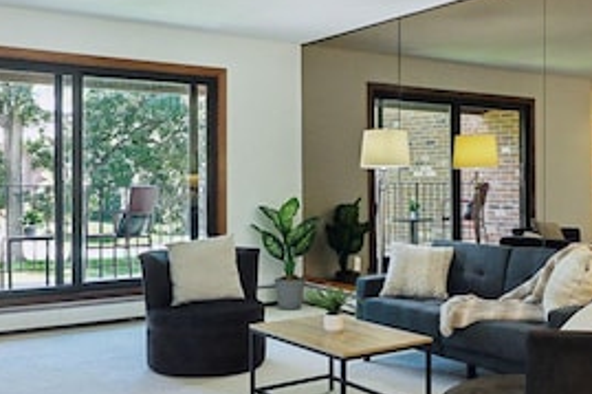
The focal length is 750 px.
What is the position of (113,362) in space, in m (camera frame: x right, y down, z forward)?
(-1.24, 1.13, 5.20)

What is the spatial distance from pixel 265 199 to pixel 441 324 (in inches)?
133

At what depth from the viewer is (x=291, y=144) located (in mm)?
7760

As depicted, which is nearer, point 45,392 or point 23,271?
point 45,392

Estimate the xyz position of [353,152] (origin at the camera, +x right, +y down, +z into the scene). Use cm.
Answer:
(59, -45, 762)

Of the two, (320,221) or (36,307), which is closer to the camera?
(36,307)

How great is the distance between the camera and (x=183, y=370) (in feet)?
15.5

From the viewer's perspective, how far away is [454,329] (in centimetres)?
442

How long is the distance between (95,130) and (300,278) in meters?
2.43

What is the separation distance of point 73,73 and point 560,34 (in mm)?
4042

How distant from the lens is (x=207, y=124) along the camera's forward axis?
24.2ft

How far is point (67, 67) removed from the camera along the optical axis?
6.57 metres

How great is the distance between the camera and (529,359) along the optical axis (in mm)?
2365

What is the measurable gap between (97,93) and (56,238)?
1.33 meters

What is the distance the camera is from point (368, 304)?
5.28 meters

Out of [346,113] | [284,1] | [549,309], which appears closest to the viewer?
[549,309]

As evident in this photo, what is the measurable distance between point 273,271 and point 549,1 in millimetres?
3808

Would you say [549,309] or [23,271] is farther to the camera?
[23,271]

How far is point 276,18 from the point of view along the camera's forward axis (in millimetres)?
6632

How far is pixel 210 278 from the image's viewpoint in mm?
5093

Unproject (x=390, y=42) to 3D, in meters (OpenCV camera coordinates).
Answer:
(0.90, -1.45, 7.02)

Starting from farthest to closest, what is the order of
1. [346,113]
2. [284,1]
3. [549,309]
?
[346,113] > [284,1] > [549,309]

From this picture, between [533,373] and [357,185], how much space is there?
5229mm
